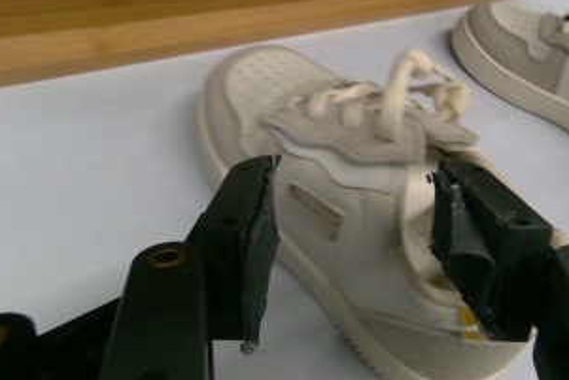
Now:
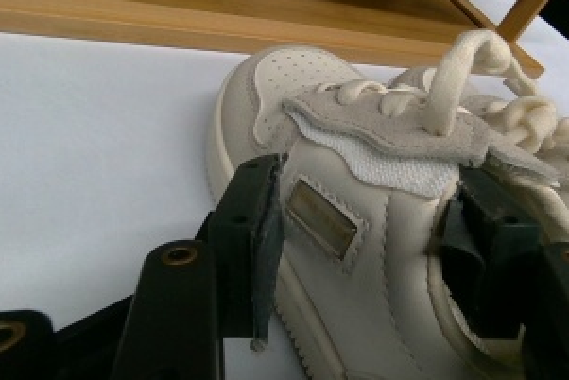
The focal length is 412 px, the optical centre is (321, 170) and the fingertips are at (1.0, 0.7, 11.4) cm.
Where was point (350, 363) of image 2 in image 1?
[503, 220]
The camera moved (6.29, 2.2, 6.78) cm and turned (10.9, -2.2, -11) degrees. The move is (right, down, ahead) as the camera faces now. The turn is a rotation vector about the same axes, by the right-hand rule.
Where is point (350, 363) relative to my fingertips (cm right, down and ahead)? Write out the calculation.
Same point in image 1: (503, 220)
Lens distortion: small
Without the rotation = (503, 220) rotated by (-10.9, 2.2, 11) degrees = (510, 342)
Parallax in x = 510 - 350 = 160 px
Pixels from centre = 510 - 321 = 189 px
Depth = (focal length * move right - pixels from centre * move ahead) / parallax = (412 * 6.29 - 189 * 6.78) / 160 = (2591.48 - 1281.42) / 160 = 1310.06 / 160 = 8.2 cm
Right of the camera = (x - centre x) * depth / focal length = (350 - 321) * 8.2 / 412 = 0.6 cm
Down from the camera = (y - centre y) * depth / focal length = (363 - 170) * 8.2 / 412 = 3.8 cm
From the fingertips = (right, down, depth) - fingertips = (0.6, 3.8, 8.2) - (1.0, 0.7, 11.4) = (-0.4, 3.1, -3.2) cm
Between the fingers? no
